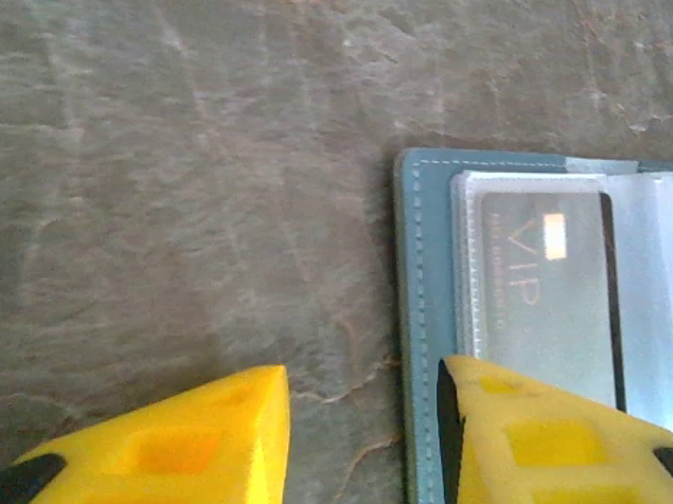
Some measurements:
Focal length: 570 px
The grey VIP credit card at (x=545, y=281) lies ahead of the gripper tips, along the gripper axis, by 1.6 inches.
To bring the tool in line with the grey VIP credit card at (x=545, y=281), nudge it right.
